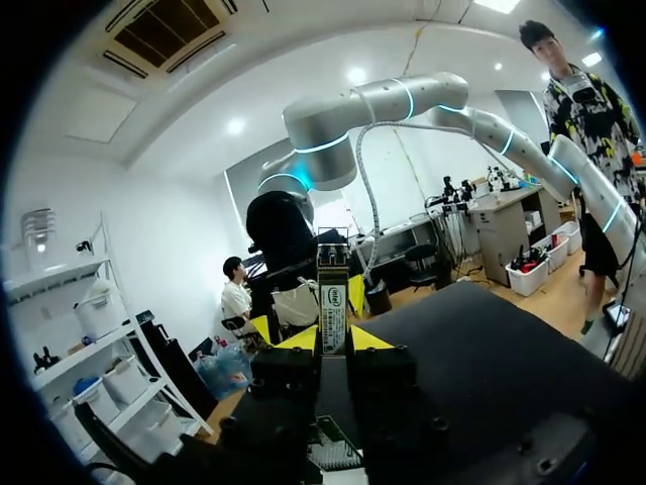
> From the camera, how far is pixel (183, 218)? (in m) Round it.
2.3
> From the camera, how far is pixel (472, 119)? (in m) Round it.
0.4
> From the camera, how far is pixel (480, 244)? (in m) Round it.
1.7
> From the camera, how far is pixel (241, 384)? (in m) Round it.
1.5
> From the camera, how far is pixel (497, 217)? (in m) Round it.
1.4
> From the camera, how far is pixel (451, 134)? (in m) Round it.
2.5
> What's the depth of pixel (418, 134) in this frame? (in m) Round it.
2.7
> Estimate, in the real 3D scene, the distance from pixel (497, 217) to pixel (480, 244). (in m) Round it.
0.4
